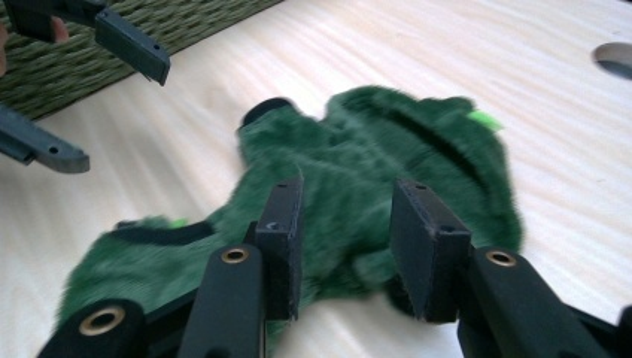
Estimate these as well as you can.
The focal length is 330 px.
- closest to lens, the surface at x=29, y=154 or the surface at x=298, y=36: the surface at x=29, y=154
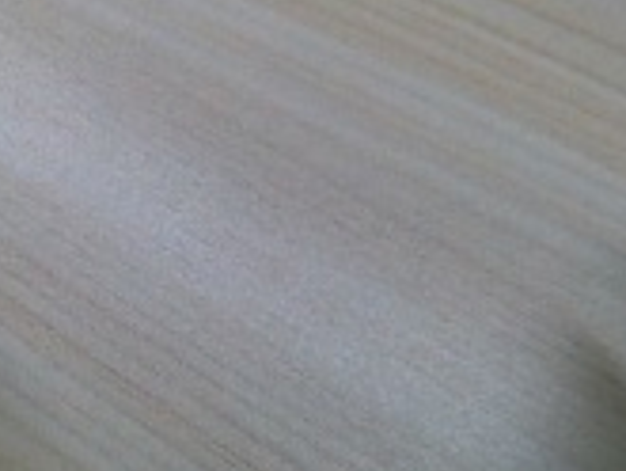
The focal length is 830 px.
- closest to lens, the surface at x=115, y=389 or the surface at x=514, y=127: the surface at x=115, y=389
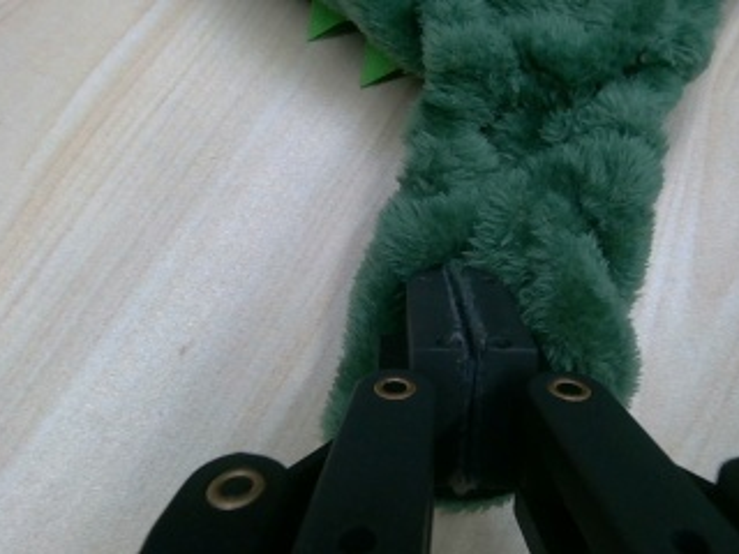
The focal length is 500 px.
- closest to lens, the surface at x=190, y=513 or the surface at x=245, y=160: the surface at x=190, y=513
